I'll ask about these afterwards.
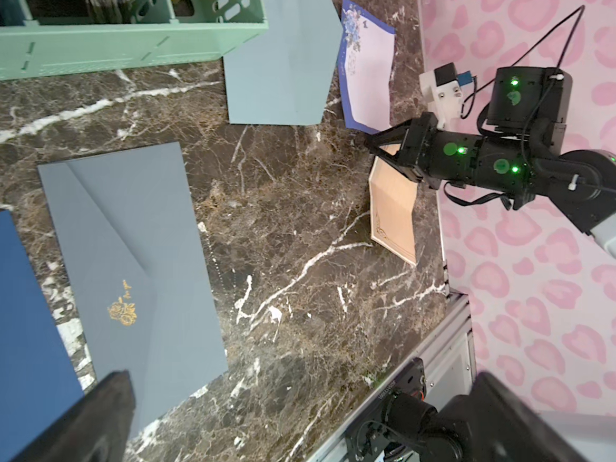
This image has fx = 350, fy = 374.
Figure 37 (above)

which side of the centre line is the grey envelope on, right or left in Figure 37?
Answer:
Left
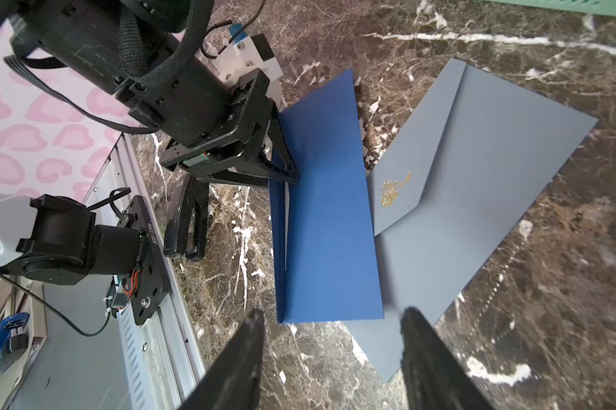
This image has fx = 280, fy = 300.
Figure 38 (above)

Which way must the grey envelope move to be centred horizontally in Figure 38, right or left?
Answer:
Left
